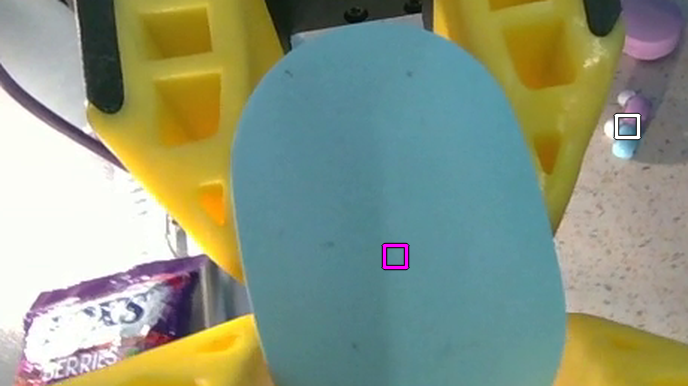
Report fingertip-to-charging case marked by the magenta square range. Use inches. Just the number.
1.1
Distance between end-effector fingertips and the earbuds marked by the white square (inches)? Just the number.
11.6
